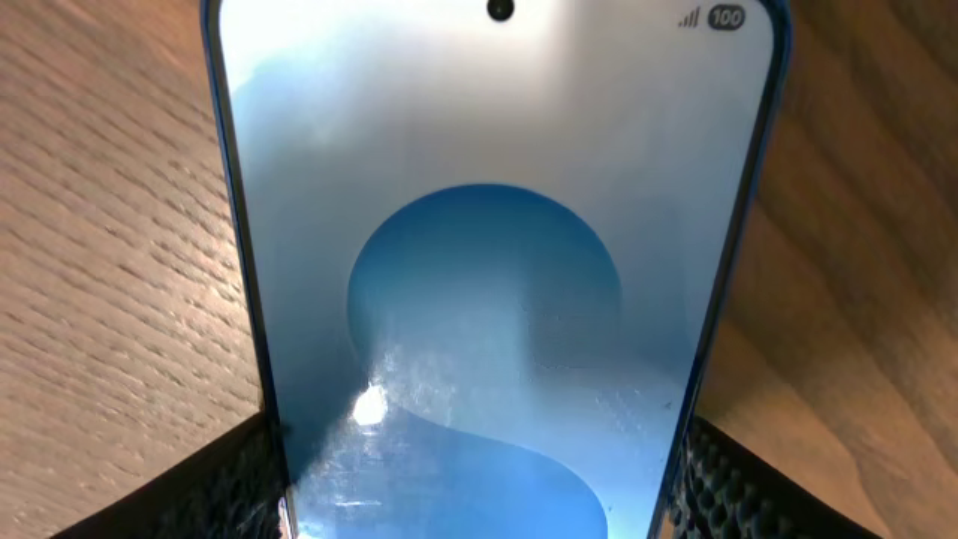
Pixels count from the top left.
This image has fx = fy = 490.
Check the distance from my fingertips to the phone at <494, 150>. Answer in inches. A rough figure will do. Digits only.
2
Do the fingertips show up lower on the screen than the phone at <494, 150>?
yes
